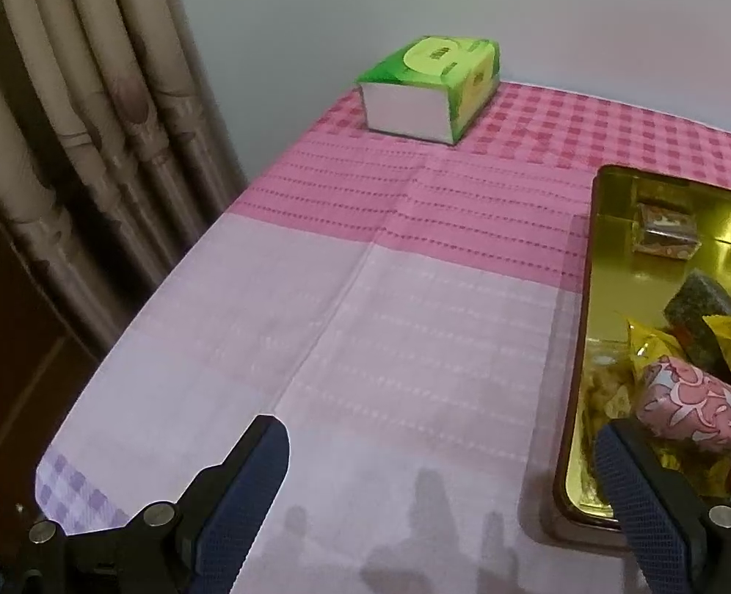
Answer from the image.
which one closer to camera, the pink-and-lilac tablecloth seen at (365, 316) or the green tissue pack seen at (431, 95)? The pink-and-lilac tablecloth.
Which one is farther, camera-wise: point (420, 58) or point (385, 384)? Point (420, 58).
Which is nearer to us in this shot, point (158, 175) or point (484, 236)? Point (484, 236).
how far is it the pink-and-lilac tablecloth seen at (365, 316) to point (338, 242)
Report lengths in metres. ~0.073 m.
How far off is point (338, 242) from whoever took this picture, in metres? ~0.330 m.
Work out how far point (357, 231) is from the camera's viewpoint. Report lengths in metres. ~0.335 m.
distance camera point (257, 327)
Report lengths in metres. ~0.292 m.
